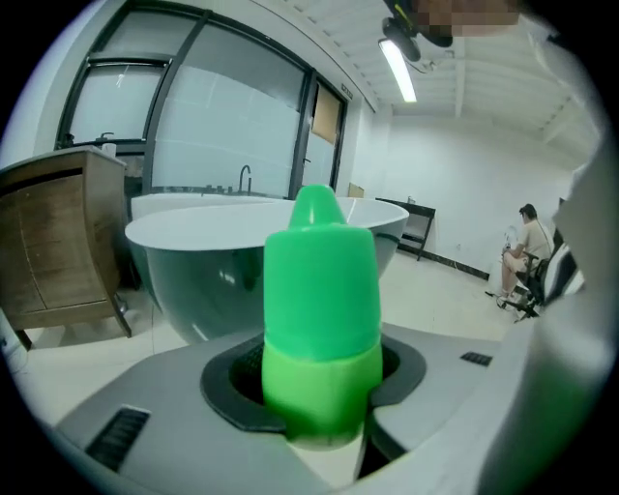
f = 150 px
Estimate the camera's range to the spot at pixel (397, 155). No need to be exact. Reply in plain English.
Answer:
It's roughly 2.3 m from the lens.
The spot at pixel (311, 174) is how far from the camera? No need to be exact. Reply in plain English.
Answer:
It's roughly 2.0 m from the lens.
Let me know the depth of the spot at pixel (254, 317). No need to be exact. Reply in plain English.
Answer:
I'd estimate 0.3 m.
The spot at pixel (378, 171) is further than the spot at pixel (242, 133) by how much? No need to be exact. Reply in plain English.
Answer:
Around 1.3 m, I think.
